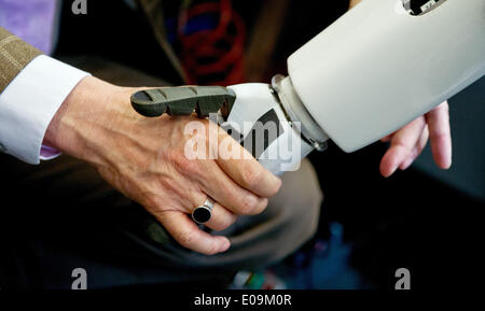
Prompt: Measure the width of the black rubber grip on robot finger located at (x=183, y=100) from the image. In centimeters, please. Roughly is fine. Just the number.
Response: 2

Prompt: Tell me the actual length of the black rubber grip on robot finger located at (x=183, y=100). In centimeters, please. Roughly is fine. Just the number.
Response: 7

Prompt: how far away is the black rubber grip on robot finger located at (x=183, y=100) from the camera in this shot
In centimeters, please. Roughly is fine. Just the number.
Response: 47

